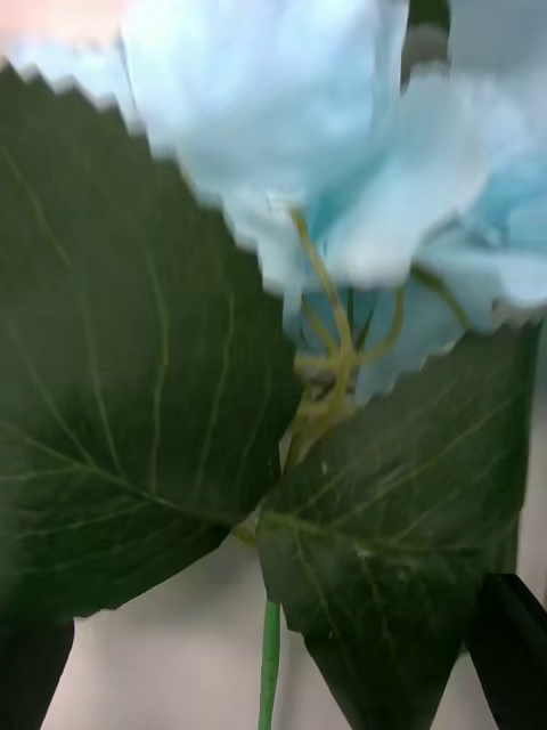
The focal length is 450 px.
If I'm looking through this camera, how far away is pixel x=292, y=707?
Around 11.9 cm.
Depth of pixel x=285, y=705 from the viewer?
Around 11.9 cm.
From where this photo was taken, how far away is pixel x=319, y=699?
Around 11.9 cm.
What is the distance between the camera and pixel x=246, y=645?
Around 12.2 cm.
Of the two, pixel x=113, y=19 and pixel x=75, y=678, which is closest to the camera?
Pixel x=75, y=678.
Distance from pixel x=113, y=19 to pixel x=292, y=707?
Around 22.6 cm.
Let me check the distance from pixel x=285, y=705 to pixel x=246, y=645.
Around 1.8 cm.
